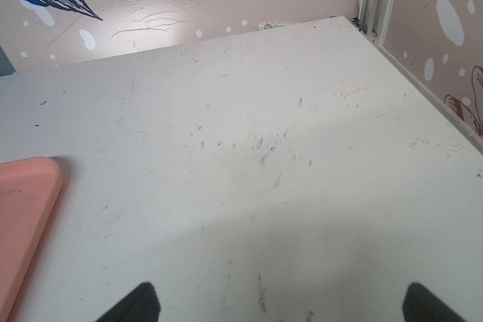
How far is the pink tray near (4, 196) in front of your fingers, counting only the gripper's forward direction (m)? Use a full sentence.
Along the gripper's pointing direction, the pink tray near (4, 196) lies ahead of the fingertips by 0.120 m.

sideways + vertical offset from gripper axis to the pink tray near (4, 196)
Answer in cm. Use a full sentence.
To center the pink tray near (4, 196) on the tool axis, the gripper moves 24.9 cm to the left and 4.5 cm down.

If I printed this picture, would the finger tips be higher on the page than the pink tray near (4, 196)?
No.

